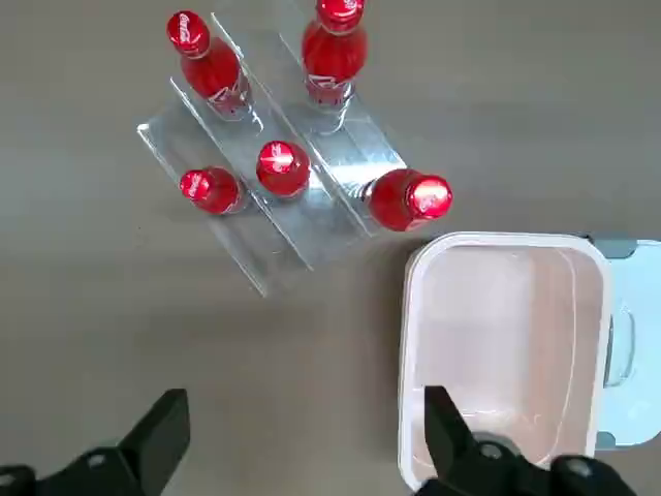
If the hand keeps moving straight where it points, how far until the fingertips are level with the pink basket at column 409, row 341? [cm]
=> Moving straight along its axis, the tool tip reaches the level of the pink basket at column 409, row 341 after 29.0 centimetres.
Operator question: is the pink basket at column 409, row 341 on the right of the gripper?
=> yes
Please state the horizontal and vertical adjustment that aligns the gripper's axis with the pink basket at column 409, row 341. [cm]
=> To center the pink basket at column 409, row 341 on the tool axis, the gripper moves 9.5 centimetres to the right and 8.4 centimetres down.
